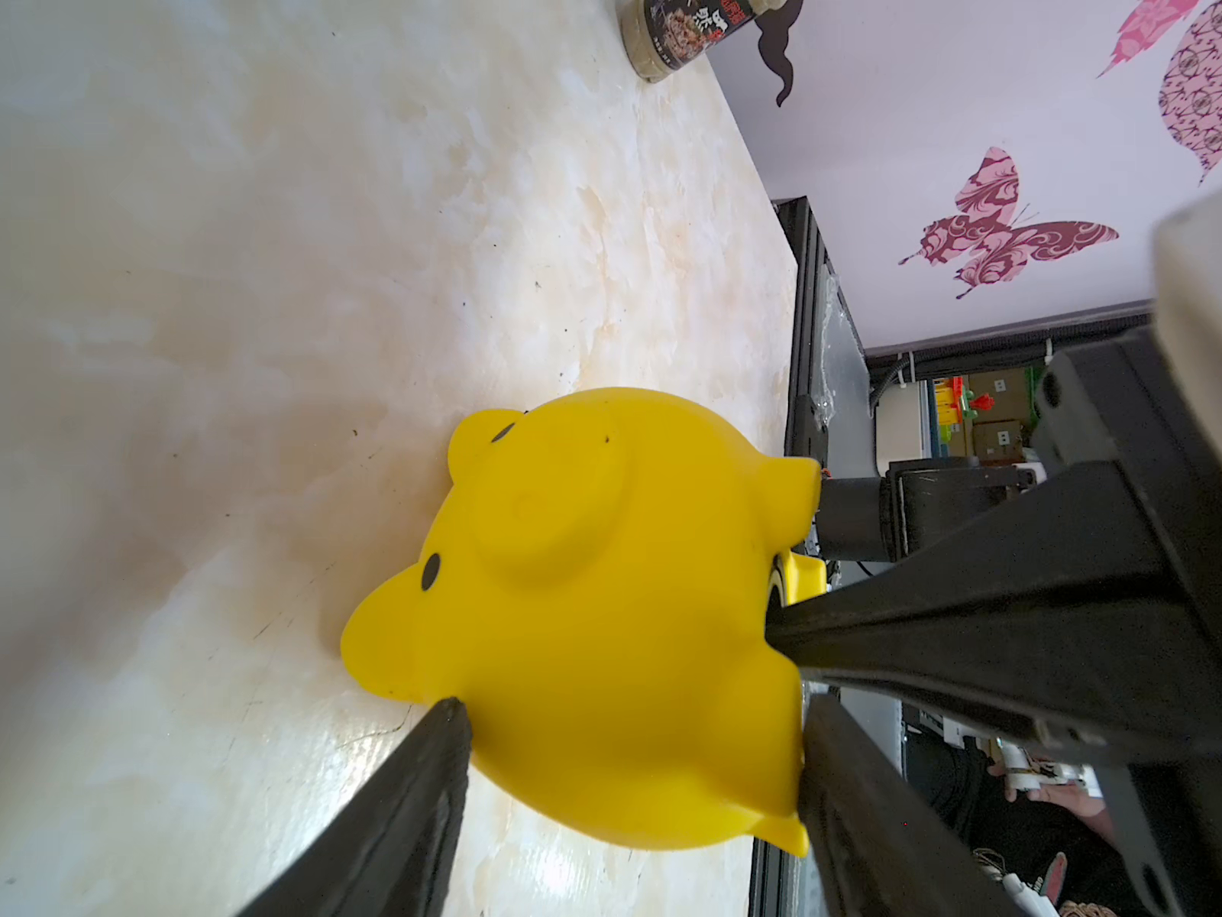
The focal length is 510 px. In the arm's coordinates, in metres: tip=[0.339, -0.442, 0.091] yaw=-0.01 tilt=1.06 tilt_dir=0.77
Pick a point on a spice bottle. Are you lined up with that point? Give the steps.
Spice bottle: at (689, 31)
Going straight down, the gripper lands at: (625, 730)
Error right in the image ≈ 0.119 m
Error up in the image ≈ 0.281 m
Image right, in the arm's axes = (cos(yaw), sin(yaw)) = (cos(-0.01), sin(-0.01)) = (1.000, -0.010)
Image up, in the arm's axes = (-sin(yaw), cos(yaw)) = (0.010, 1.000)
Move = error right × image right + error up × image up = 0.119 × (1.000, -0.010) + 0.281 × (0.010, 1.000) = (0.122, 0.280) m
Target = tip + move = (0.339, -0.442) + (0.122, 0.280) = (0.461, -0.162) m
Distance to move = √(0.122² + 0.280²) = 0.305 m
Lined up (within 0.02 m)? 0.305 ≥ 0.02, so no
